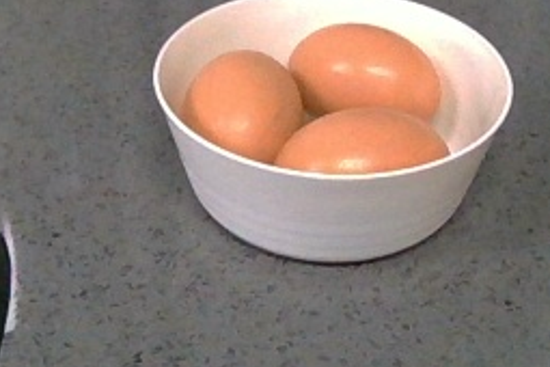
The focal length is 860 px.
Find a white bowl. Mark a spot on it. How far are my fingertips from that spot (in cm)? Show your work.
Where the fingertips would meet: pixel (340, 260), depth ~ 10.0 cm
White bowl: pixel (307, 216), depth ~ 25.1 cm
Forward = object depth - fingertip depth = 25.1 - 10.0 = 15.1 cm
Right of the fingertips ~ 0.2 cm
Down from the fingertips ~ 2.1 cm
Distance = sqrt(forward**2 + right**2 + down**2) = sqrt(15.1**2 + 0.2**2 + 2.1**2) = 15.2 cm
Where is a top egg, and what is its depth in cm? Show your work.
Location: (346, 65)
Opposite edges: (289, 66), (436, 74)
Size in pixels = sqrt((436 - 289)**2 + (74 - 66)**2) = 147 px
Real size ~ 5.2 cm
Depth = focal length * real size / size in pixels = 860 * 5.2 / 147 = 30.4 cm
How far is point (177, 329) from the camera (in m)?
0.25
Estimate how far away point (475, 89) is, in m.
0.29
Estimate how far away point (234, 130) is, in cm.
27.4
